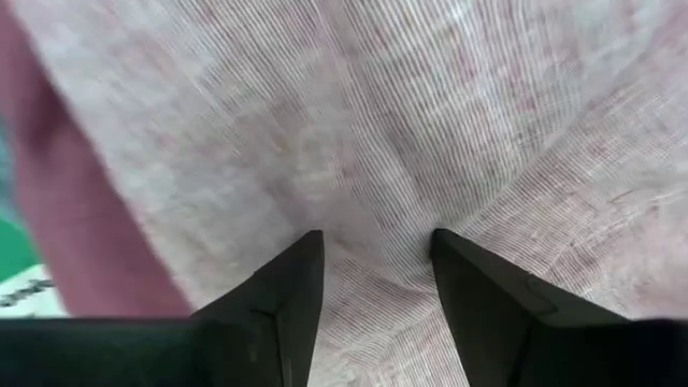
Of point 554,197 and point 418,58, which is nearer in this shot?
point 418,58

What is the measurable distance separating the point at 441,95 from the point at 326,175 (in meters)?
0.039

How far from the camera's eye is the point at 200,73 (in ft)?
0.291

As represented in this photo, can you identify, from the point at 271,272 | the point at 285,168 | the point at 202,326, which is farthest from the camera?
the point at 285,168

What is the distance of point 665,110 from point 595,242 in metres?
0.047

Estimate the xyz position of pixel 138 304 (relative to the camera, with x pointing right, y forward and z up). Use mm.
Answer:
(-75, 126, -40)

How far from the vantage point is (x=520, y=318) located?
0.063 metres

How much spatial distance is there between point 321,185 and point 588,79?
3.27 inches

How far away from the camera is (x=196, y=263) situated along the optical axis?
0.375 feet

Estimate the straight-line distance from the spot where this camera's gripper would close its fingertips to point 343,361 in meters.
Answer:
0.054

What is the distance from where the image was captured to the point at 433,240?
0.106m

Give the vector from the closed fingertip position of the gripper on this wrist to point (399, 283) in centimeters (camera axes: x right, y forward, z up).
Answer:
(0.8, 1.1, -1.2)

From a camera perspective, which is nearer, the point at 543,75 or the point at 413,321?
the point at 543,75

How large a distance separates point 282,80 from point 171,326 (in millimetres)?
71

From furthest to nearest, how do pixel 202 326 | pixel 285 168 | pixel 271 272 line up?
pixel 285 168 > pixel 271 272 > pixel 202 326

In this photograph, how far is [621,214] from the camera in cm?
12.0

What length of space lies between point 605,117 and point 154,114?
13.4 cm

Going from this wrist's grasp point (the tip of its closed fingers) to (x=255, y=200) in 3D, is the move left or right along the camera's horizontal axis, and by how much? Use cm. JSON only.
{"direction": "left", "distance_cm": 3.8}

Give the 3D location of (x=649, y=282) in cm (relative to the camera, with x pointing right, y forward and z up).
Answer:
(11.7, 13.3, -3.4)

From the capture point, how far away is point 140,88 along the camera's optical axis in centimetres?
9.0

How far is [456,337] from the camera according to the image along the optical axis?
90mm

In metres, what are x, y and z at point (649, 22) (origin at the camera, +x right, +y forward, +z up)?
(0.084, 0.096, 0.048)

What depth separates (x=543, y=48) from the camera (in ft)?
0.300

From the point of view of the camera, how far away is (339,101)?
0.093 meters

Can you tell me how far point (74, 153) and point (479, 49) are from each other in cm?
11.7

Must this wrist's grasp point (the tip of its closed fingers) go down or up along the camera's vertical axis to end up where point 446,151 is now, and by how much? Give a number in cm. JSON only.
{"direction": "up", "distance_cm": 3.1}

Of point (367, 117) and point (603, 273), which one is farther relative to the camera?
point (603, 273)
